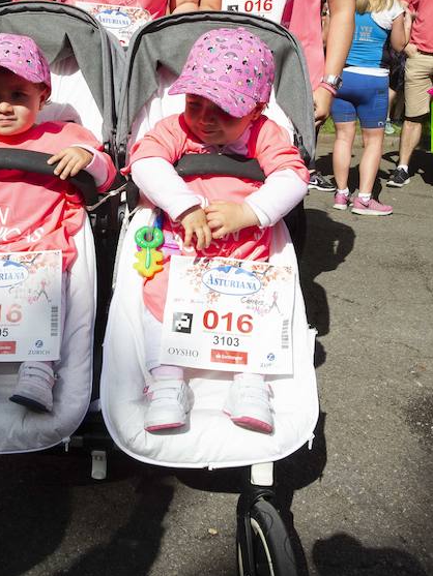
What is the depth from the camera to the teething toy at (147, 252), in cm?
223.0
